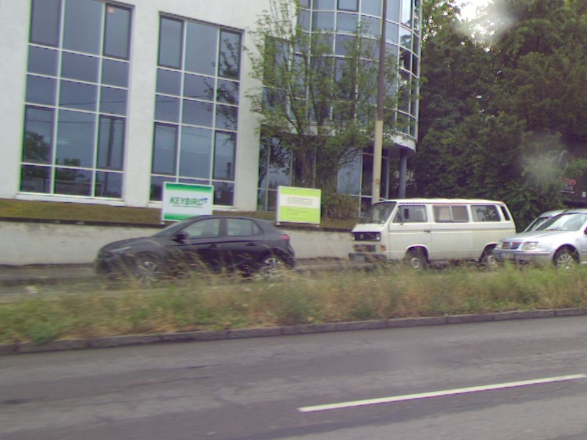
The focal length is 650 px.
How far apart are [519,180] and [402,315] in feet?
51.1

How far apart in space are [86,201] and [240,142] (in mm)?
5448

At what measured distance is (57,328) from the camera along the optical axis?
8.44 metres

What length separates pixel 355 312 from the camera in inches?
373

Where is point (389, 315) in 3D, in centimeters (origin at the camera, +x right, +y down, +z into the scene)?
(143, 137, 959)

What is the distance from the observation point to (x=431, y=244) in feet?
53.7

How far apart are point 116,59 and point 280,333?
1526cm

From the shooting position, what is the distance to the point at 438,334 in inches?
335

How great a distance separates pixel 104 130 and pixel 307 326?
14.7m

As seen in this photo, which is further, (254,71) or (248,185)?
(248,185)

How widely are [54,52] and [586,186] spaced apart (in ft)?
65.3

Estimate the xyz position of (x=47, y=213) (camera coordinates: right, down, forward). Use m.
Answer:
(-6.13, -0.16, 18.18)

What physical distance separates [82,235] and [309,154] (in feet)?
26.0

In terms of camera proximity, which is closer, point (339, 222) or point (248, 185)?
point (339, 222)

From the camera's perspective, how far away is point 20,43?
68.8 feet

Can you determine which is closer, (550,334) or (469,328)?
(550,334)

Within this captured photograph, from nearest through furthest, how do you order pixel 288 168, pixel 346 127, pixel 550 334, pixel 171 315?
pixel 550 334, pixel 171 315, pixel 346 127, pixel 288 168

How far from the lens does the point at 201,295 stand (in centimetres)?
949

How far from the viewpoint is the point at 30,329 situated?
842 centimetres

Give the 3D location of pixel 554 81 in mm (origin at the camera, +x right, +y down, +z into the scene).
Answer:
(10275, -5296, 24382)

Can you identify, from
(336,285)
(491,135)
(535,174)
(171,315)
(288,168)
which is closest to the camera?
(171,315)

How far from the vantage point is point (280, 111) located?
21.7m

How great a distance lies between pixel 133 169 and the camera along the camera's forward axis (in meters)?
22.1
